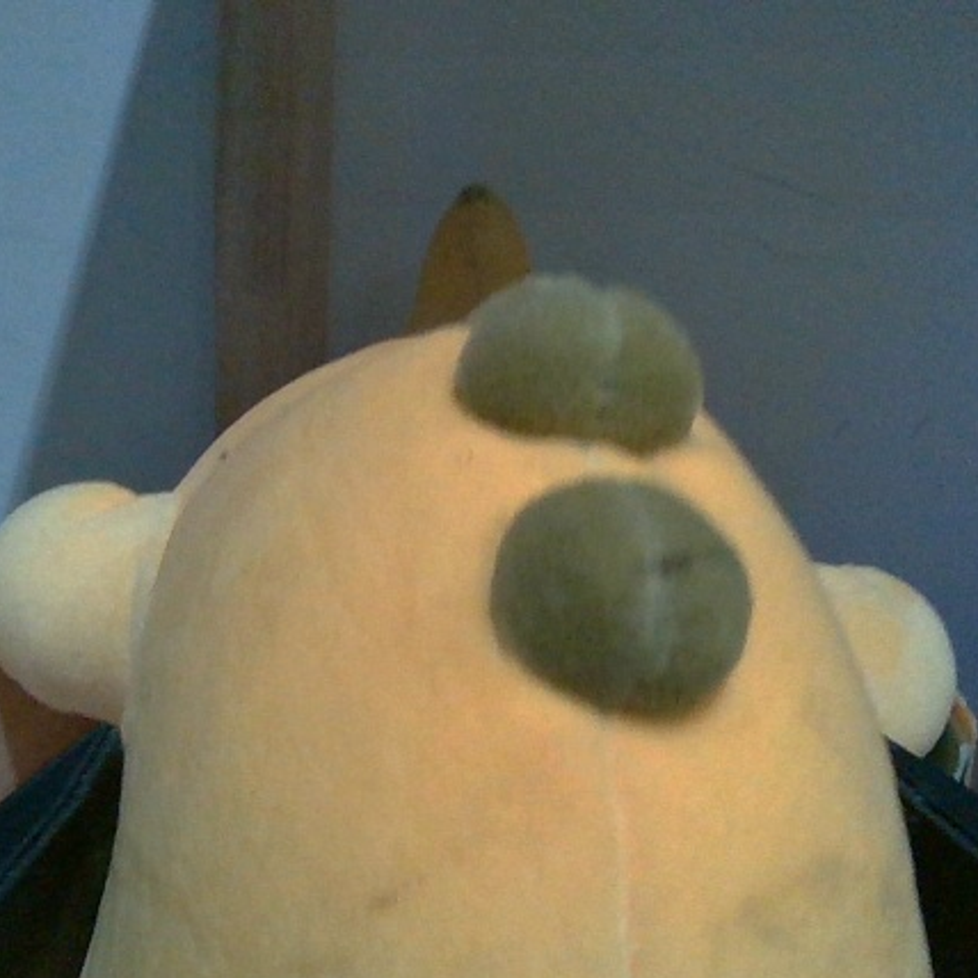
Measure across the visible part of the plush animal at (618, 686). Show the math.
Actual size ≈ 16.8 cm
Opposite edges: (26, 686), (954, 686)
Apparent size = 954 - 26 = 928 px
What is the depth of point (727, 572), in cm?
6.8
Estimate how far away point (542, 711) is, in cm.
6.6
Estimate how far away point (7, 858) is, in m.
0.075
